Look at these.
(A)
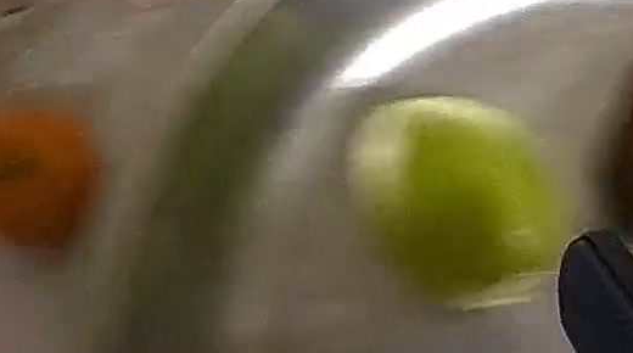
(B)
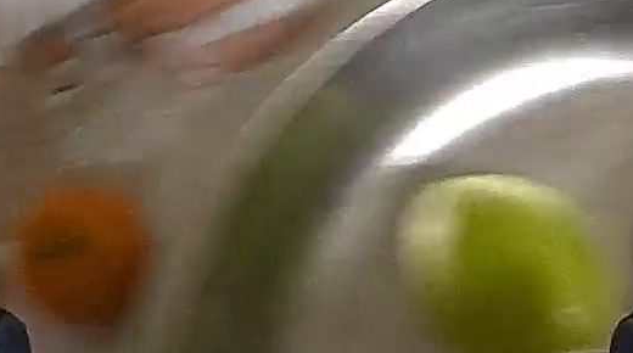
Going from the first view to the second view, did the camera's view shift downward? No.
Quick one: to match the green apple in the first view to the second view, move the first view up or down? Down.
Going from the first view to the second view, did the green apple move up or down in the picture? Down.
